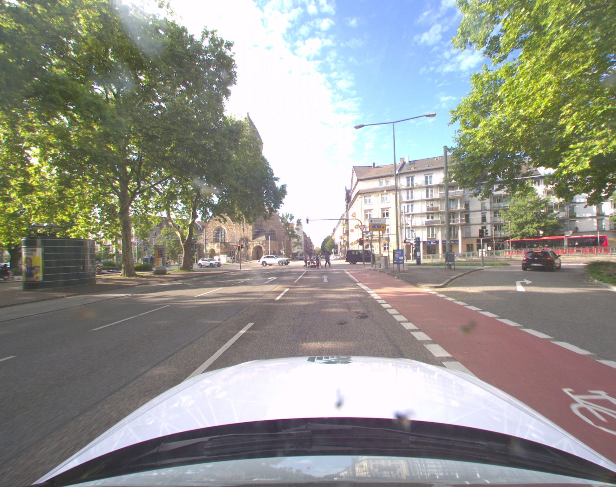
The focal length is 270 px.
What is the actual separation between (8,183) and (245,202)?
54.9 ft

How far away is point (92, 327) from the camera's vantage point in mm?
6613

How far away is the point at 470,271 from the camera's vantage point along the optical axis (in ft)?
56.2

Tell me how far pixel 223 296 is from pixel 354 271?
13.3 m

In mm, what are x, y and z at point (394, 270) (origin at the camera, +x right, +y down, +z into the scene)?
(5979, 1876, 18010)

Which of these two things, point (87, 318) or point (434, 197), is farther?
point (434, 197)

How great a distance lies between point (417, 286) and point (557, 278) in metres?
7.85

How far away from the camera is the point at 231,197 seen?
2530cm

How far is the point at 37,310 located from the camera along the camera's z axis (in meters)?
10.1

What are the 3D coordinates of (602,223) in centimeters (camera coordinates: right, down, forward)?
(5363, -359, 4535)

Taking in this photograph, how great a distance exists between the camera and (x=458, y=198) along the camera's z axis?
5533cm

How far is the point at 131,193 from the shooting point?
22.4 metres

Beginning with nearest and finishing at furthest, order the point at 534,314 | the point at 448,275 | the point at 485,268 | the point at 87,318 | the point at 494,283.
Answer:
the point at 534,314, the point at 87,318, the point at 494,283, the point at 448,275, the point at 485,268

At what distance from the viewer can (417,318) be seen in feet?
19.4

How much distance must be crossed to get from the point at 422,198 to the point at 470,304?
53374 mm

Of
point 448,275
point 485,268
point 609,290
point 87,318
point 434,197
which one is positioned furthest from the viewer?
point 434,197

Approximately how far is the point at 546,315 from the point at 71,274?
69.7 ft

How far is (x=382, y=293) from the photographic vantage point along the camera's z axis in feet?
31.8

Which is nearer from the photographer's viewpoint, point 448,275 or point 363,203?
point 448,275

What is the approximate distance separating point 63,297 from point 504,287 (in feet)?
65.0

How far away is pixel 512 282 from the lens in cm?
1154

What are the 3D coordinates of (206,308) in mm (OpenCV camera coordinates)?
(-2958, 1901, 8111)

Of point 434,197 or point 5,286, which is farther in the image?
point 434,197
